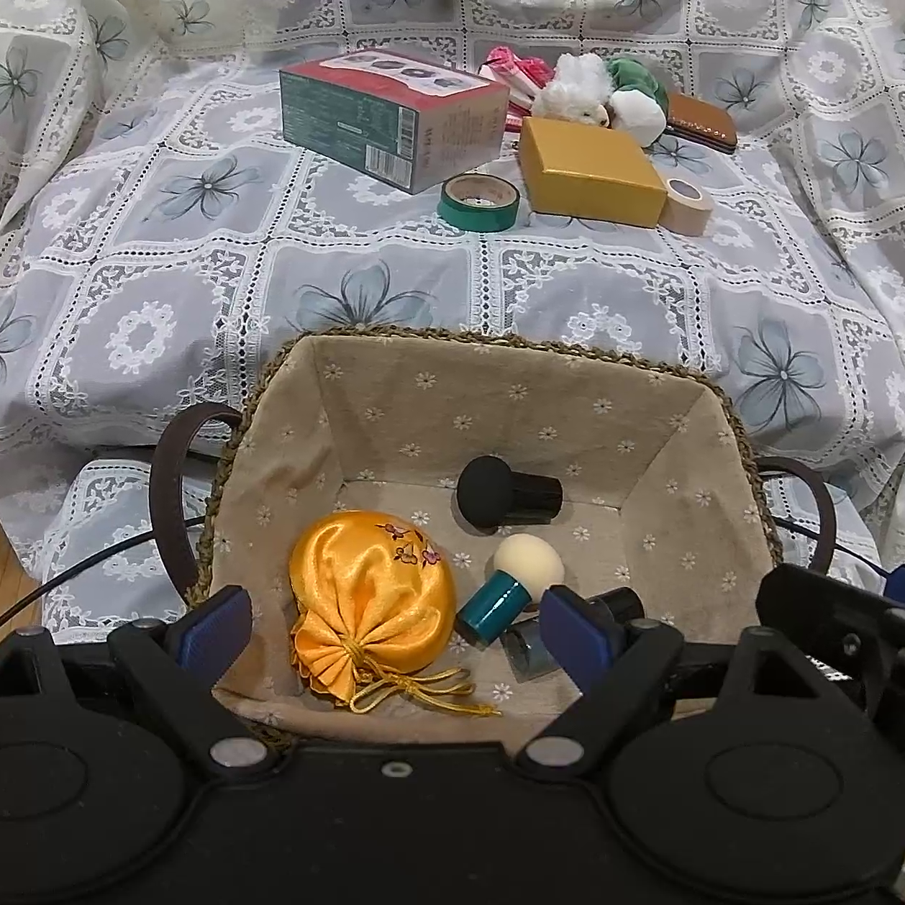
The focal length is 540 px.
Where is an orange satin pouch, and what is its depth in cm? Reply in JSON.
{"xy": [372, 585], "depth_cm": 22.3}
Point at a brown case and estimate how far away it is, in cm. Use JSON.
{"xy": [700, 121], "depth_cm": 38.6}
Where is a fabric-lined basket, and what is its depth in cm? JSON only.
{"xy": [372, 420], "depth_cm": 28.1}
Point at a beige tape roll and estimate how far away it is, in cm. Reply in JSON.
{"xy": [688, 209], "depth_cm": 29.1}
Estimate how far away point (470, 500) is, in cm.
28.1
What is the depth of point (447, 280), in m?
0.265
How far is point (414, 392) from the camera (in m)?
0.268
